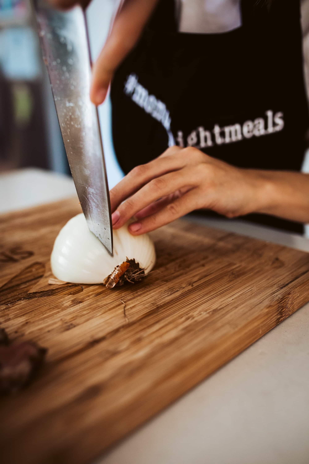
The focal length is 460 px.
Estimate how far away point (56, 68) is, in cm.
31.8
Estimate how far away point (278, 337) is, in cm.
33.9
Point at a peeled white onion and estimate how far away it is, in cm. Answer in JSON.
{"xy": [94, 254], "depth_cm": 37.6}
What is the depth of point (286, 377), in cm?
30.7
